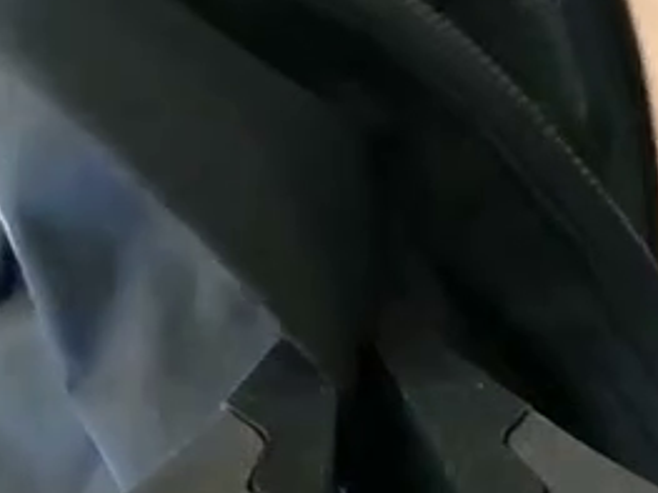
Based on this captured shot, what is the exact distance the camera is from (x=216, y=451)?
0.215 ft

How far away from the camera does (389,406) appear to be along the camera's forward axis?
0.085 m

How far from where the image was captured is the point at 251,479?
0.061m

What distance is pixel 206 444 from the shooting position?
0.218 ft

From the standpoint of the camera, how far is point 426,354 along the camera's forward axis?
0.293 feet

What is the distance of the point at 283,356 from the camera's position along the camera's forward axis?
0.086 meters

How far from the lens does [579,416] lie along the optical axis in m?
0.124

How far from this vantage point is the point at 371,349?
91 millimetres

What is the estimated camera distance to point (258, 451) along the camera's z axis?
0.066 m
